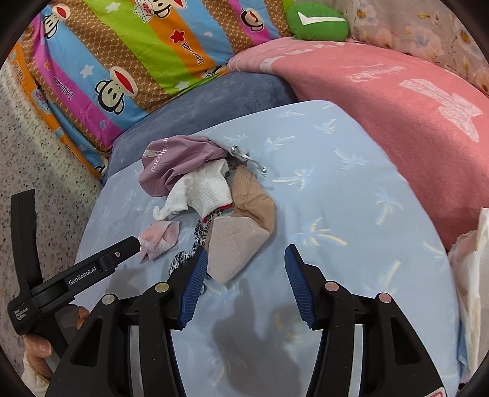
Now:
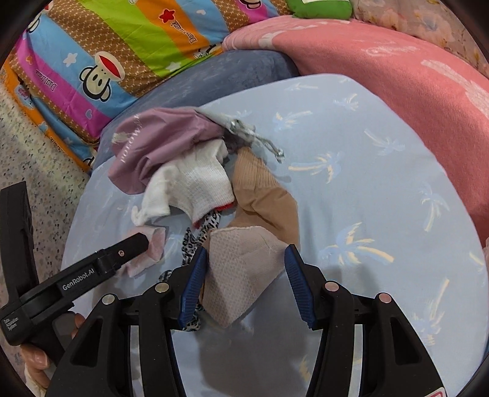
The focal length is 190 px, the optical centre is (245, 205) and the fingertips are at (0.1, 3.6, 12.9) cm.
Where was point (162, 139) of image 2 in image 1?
[183, 157]
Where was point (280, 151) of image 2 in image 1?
[264, 169]
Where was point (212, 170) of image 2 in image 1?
[217, 180]
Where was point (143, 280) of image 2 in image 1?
[161, 262]
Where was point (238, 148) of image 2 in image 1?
[237, 165]
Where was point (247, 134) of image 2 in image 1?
[242, 157]
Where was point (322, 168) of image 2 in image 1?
[297, 180]
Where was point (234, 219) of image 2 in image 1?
[232, 215]
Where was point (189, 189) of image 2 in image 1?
[200, 193]
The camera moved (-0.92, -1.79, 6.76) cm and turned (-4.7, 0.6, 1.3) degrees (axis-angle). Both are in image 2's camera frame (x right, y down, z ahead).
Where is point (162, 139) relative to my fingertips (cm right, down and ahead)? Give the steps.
Same point in image 1: (183, 157)
Lens distortion: too large to triangulate
Estimated depth ≈ 13.4 cm
Right of the camera ≈ -6.7 cm
Down from the camera ≈ -5.3 cm
From the fingertips = (right, down, depth) − fingertips = (-6.7, -5.3, 13.4) − (0.1, 3.6, 12.9) = (-6.8, -8.9, 0.5) cm
Between the fingers? no
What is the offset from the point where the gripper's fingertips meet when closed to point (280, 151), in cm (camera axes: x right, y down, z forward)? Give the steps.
Same point in image 1: (264, 169)
Lens distortion: small
With the camera's turn undone = (264, 169) rotated by (4.7, -0.6, -1.3) degrees = (261, 152)
Shift in x = 261 − 280 = -19 px
Pixels from centre = 261 − 245 = 16 px
Depth = (focal length × move right − pixels from centre × move ahead) ÷ shift = (190 × (-0.92) − 16 × 6.76) ÷ (-19) = (-174.8 − 108.16) ÷ (-19) = -282.96 ÷ (-19) = 14.9 cm
Right of the camera ≈ 2.8 cm
Down from the camera ≈ -4.4 cm
From the fingertips = (right, down, depth) − fingertips = (2.8, -4.4, 14.9) − (0.1, 3.6, 12.9) = (2.7, -8.0, 2.0) cm
Between the fingers? no
